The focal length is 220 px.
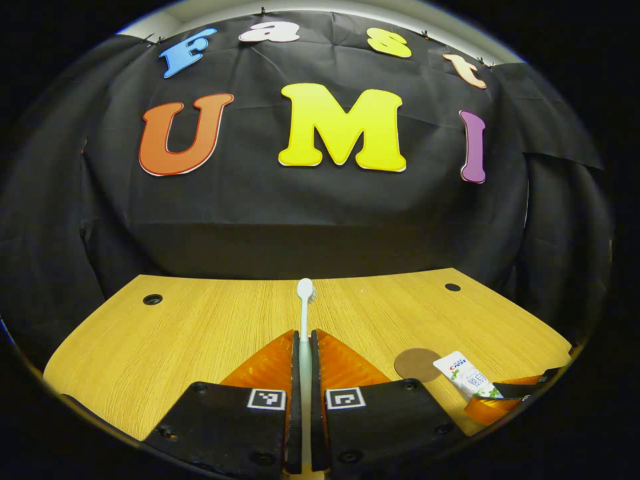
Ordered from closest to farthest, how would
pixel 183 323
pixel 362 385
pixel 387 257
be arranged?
1. pixel 362 385
2. pixel 183 323
3. pixel 387 257

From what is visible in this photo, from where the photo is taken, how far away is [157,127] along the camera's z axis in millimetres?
389

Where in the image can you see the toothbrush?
(304, 313)

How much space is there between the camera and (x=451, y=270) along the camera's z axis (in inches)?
25.00

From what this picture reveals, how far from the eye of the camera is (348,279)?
22.11 inches

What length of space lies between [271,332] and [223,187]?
0.395 meters

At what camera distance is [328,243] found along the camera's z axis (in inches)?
21.70

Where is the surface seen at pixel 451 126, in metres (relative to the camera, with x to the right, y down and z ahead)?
(0.416, -0.403, 0.482)

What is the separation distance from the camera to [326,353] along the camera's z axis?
0.365 feet

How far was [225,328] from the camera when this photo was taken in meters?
0.326

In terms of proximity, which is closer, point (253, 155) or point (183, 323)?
point (183, 323)

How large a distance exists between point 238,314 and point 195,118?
1.908ft

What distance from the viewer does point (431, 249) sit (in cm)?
61.3

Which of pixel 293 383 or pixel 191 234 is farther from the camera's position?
pixel 191 234

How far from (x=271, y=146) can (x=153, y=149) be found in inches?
13.42

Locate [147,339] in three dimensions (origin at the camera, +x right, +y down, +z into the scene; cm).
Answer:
(-29.8, 19.6, 24.1)

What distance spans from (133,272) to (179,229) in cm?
25.0

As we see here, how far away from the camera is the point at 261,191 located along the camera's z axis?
498 mm
